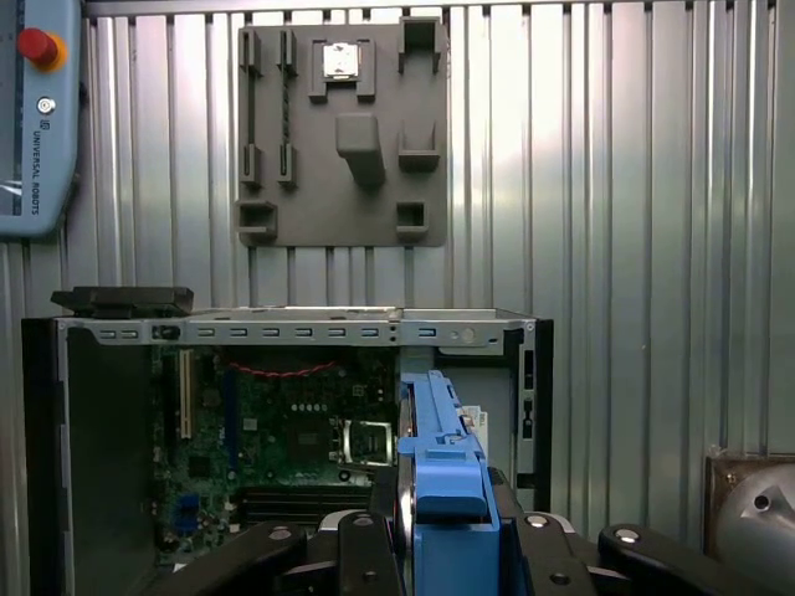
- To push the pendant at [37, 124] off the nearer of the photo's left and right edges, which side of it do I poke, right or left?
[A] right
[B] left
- A
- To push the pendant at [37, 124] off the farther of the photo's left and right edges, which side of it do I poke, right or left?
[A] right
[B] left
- B
